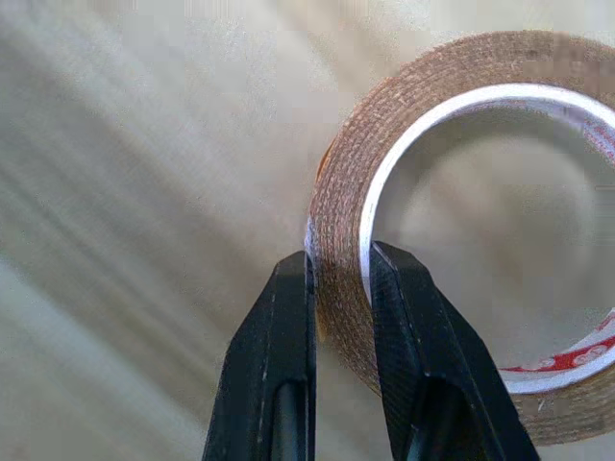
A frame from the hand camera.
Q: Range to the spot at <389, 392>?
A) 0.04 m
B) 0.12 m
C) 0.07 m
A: C)
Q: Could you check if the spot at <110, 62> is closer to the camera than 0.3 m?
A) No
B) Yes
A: B)
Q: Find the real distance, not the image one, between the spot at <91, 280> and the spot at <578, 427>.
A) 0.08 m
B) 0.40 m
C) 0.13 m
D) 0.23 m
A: C)
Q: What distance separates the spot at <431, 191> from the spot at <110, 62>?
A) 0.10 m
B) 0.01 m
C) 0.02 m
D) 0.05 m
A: A)
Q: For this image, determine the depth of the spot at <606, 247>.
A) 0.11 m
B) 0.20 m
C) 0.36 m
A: A)
